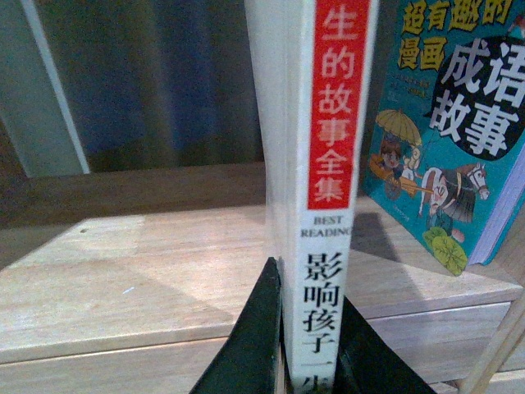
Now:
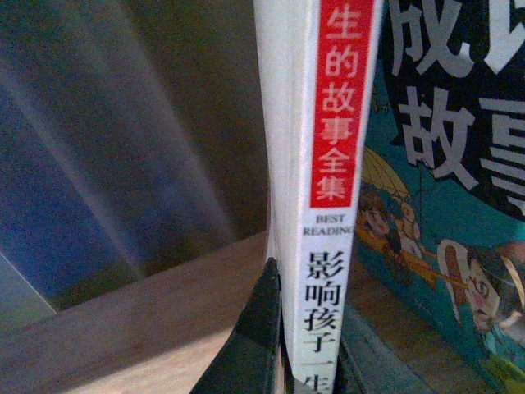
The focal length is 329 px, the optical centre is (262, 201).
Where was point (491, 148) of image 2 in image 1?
[471, 124]
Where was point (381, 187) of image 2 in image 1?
[404, 139]
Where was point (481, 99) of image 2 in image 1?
[476, 103]
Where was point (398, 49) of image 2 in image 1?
[448, 71]
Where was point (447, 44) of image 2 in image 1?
[471, 77]
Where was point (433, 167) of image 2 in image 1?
[441, 130]
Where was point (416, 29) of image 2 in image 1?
[461, 66]
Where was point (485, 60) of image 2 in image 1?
[483, 88]
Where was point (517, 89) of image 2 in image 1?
[489, 102]
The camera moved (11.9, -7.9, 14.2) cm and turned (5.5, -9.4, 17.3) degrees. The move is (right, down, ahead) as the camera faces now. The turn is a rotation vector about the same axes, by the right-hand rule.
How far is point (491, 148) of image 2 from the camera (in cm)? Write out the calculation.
Same point in image 1: (471, 124)
Lens distortion: small
With the camera's turn undone = (471, 124) rotated by (-5.5, 9.4, -17.3) degrees = (515, 77)
Parallax in y = 77 - 148 = -71 px
Pixels from centre = 77 - 201 = -124 px
Depth = (focal length * move down - pixels from centre * move ahead) / parallax = (329 * (-7.9) - (-124) * 14.2) / (-71) = (-2599.1 - (-1760.8)) / (-71) = -838.3 / (-71) = 11.8 cm
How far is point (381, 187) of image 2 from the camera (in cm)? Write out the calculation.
Same point in image 1: (404, 139)
Lens distortion: small
With the camera's turn undone = (404, 139) rotated by (-5.5, 9.4, -17.3) degrees = (446, 117)
Parallax in y = 117 - 187 = -70 px
Pixels from centre = 117 - 201 = -84 px
Depth = (focal length * move down - pixels from centre * move ahead) / parallax = (329 * (-7.9) - (-84) * 14.2) / (-70) = (-2599.1 - (-1192.8)) / (-70) = -1406.3 / (-70) = 20.1 cm
